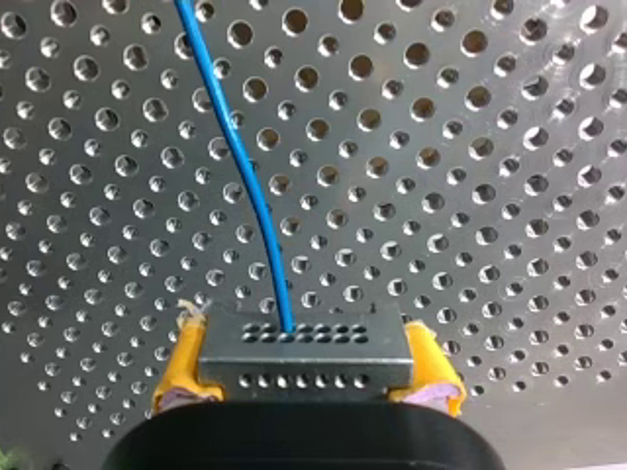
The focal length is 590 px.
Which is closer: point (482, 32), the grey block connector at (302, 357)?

The grey block connector at (302, 357).

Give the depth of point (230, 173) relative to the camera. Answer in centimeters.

24.0 cm.

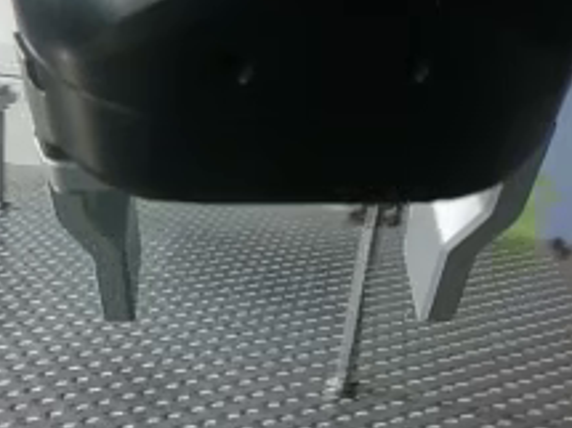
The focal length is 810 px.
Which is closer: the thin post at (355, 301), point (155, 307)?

The thin post at (355, 301).

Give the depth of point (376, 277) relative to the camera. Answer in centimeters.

67.7 cm.

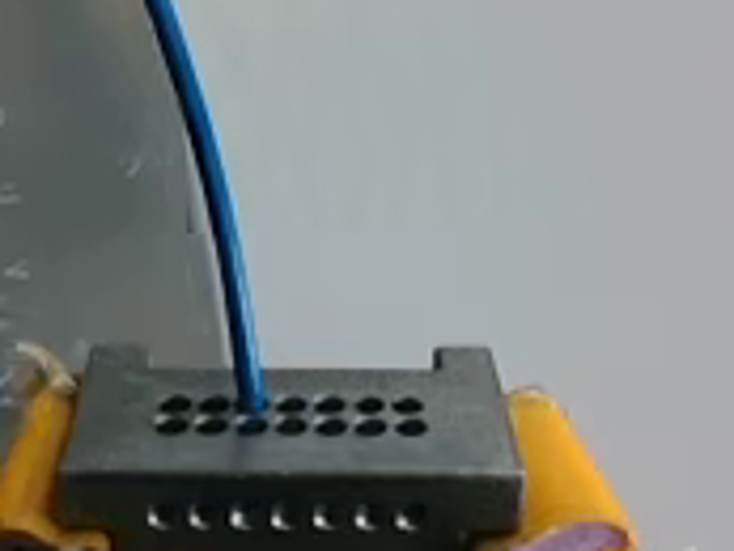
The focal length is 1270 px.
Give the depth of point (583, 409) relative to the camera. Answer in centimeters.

35.4 cm.

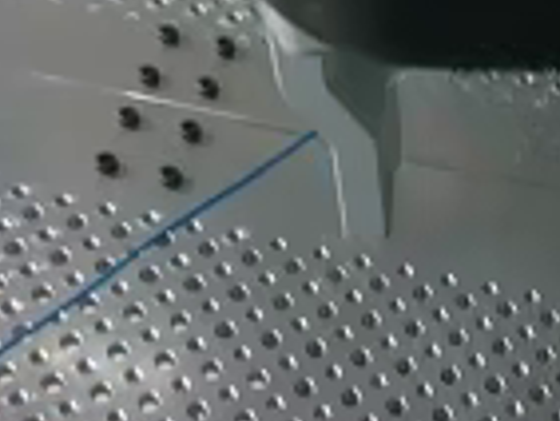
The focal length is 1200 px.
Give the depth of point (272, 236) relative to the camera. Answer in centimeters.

56.7 cm.

